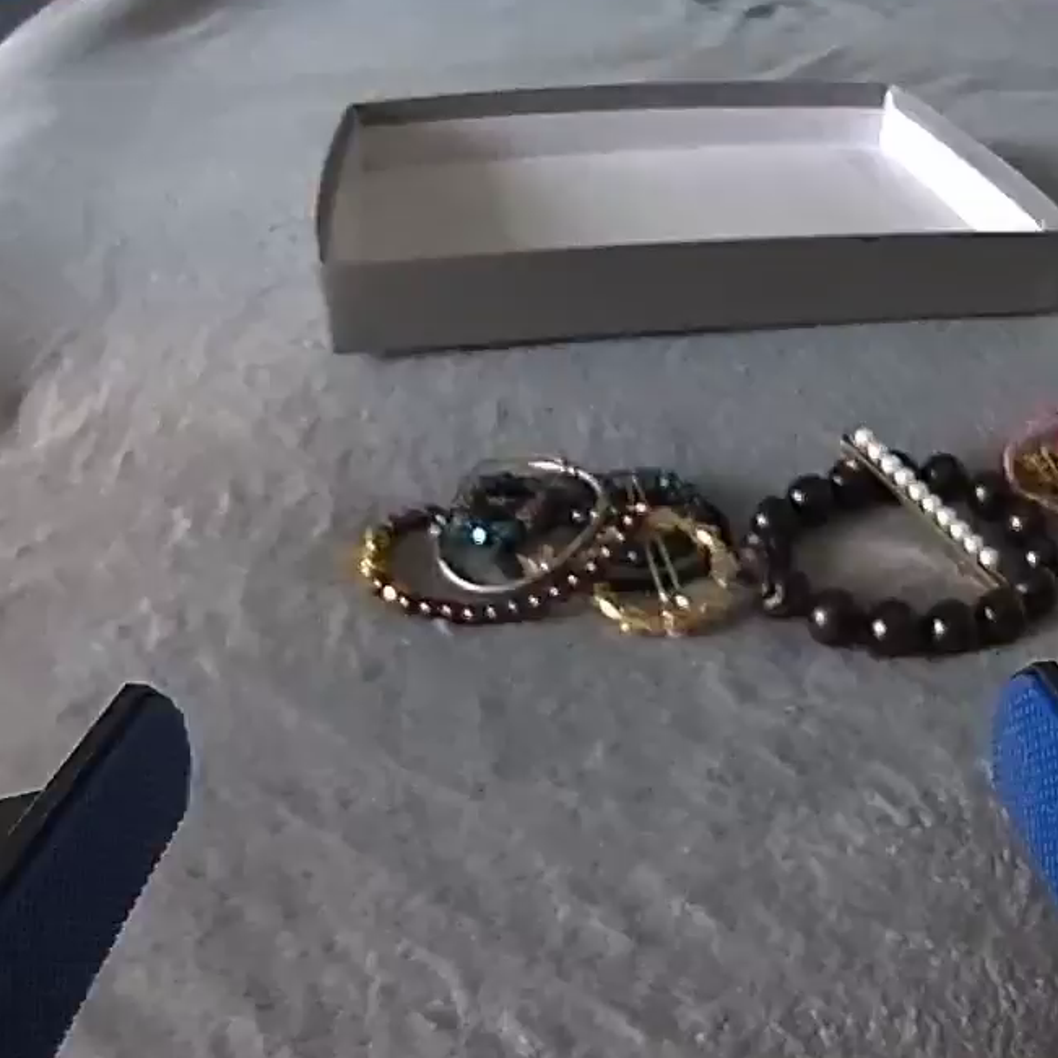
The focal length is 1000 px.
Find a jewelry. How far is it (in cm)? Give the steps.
Location: (678, 608)
Opposite edges: (632, 554), (732, 618)
Span in pixels = √((732 - 632)² + (618 - 554)²) = 119 px
True span ≈ 3.1 cm
Depth = focal length · true span / span in pixels = 1000 · 3.1 / 119 = 26.1 cm
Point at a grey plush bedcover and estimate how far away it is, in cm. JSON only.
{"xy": [579, 1003], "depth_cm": 15.7}
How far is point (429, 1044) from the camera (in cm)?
14.9
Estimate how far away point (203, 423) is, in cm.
30.9
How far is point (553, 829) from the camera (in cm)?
18.9
